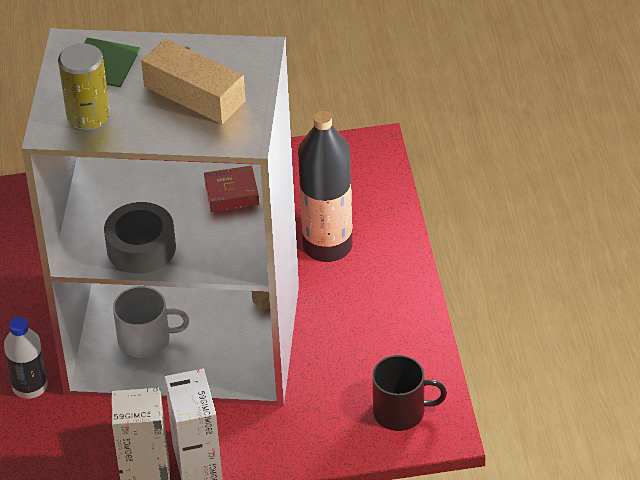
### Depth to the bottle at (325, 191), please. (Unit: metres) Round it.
4.1 m

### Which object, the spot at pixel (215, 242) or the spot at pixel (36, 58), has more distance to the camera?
the spot at pixel (36, 58)

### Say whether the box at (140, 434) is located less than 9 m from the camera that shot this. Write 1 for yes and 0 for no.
1

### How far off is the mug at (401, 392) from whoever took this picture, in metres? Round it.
4.0 m

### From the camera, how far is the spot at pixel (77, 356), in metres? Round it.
4.1 m

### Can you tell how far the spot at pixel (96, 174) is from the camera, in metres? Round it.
3.9 m

